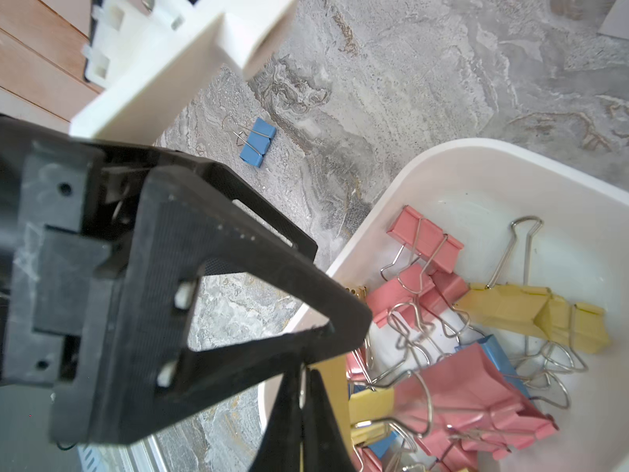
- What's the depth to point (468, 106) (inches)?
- 9.5 in
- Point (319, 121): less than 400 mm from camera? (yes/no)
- yes
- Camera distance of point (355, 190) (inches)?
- 10.5 in
